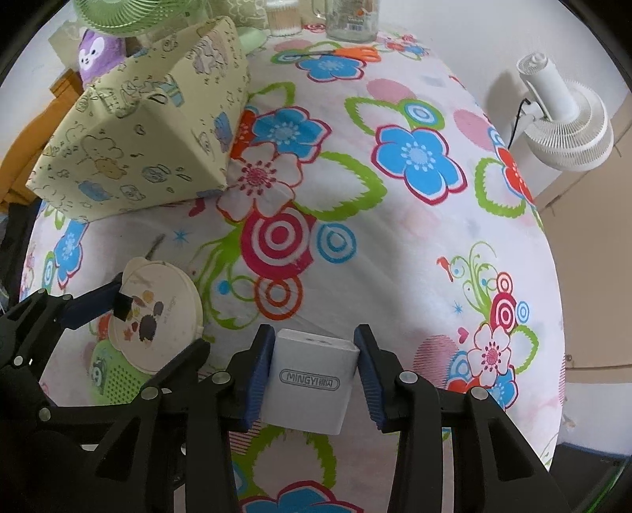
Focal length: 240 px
How far does the white MINGYI charger block seen at (310, 381) lie from the point of view of this shot? Answer in cm. Digits only.
10.0
What depth would a depth sensor at the camera report for the point at (294, 77)? Answer in cm. Digits only.
20.8
Tell me how much more distant the point at (212, 400) is than the point at (226, 469). Answer in cm. Digits only.
2.2
Between the white MINGYI charger block seen at (310, 381) and the point at (390, 306), what's the distance? Answer in cm. Digits only.
6.6
Can you tell how far the point at (390, 306) is from the camera? Answer in cm. Digits only.
13.8
